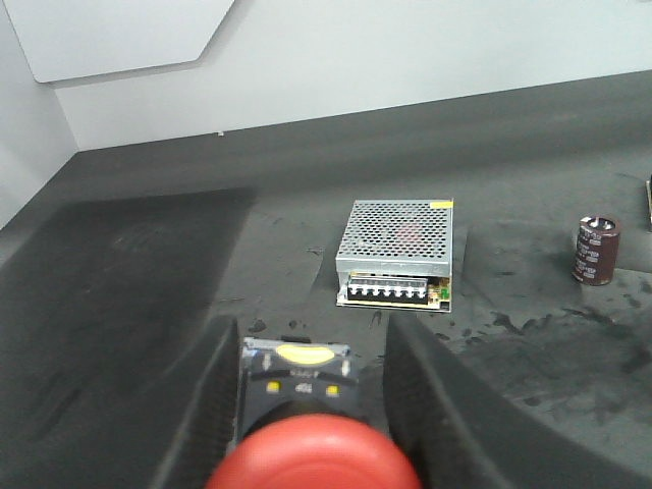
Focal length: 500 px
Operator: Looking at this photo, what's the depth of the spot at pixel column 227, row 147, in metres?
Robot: About 0.818 m.
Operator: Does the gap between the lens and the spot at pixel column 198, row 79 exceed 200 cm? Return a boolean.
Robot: false
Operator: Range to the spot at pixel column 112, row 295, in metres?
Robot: It's 0.502 m away.
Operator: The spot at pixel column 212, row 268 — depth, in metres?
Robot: Around 0.521 m.
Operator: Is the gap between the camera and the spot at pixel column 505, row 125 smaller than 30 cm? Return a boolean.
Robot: false
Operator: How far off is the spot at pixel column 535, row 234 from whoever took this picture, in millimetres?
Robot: The spot at pixel column 535, row 234 sits about 496 mm away.
